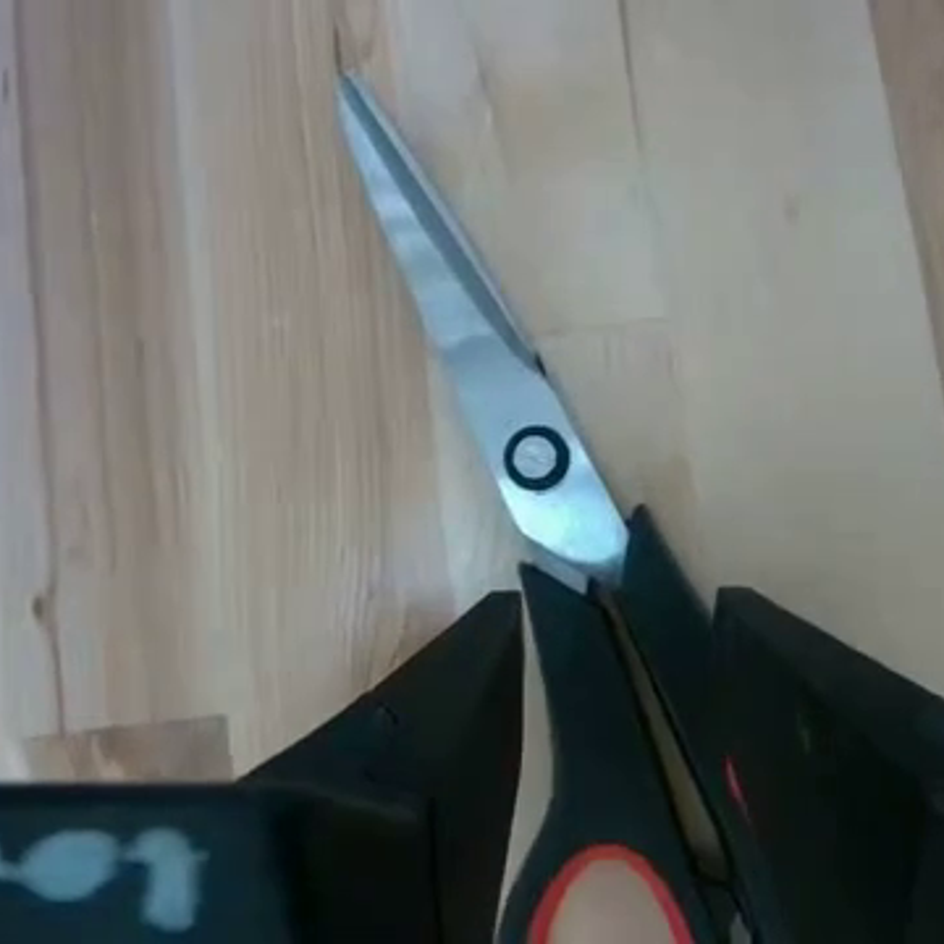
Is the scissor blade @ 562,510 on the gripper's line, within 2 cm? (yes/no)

yes

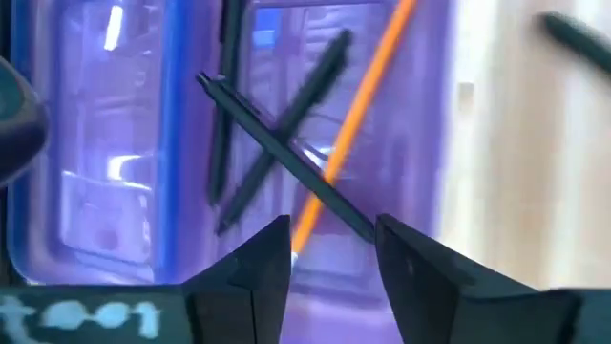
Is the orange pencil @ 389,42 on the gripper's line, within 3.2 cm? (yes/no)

no

